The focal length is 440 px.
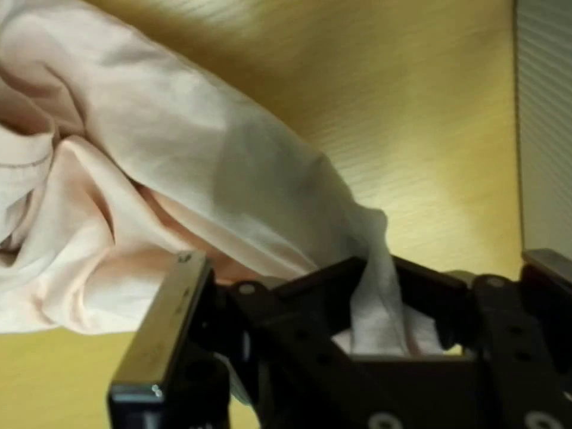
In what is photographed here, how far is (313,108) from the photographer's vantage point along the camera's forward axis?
26.2 cm

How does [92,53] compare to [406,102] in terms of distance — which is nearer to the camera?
[92,53]

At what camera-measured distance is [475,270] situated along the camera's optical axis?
0.345 m

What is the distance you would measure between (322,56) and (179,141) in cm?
9.6

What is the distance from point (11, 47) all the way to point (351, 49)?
0.174 m

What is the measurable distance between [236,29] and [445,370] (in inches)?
7.99

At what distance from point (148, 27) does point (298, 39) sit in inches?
3.14

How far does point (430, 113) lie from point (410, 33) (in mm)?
51

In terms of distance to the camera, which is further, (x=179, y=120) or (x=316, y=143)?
(x=316, y=143)

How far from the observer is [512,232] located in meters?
0.323

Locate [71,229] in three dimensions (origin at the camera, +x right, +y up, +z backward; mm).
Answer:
(-114, -8, -233)

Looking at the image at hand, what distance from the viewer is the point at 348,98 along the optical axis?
0.259 m

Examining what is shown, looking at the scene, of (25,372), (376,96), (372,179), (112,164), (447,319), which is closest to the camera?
(447,319)

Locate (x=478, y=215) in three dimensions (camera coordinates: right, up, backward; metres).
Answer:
(0.138, -0.001, -0.314)

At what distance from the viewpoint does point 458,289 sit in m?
0.128

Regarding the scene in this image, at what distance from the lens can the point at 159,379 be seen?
8.3 cm

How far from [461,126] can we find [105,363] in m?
0.354

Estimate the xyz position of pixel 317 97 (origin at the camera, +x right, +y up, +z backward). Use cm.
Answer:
(1.8, 6.9, -25.8)

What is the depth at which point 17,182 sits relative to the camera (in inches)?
8.26

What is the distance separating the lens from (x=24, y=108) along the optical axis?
21.5cm

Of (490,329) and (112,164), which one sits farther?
(112,164)

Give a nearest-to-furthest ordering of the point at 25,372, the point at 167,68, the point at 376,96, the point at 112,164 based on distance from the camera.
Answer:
the point at 167,68, the point at 112,164, the point at 376,96, the point at 25,372

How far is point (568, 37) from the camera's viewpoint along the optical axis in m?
0.187
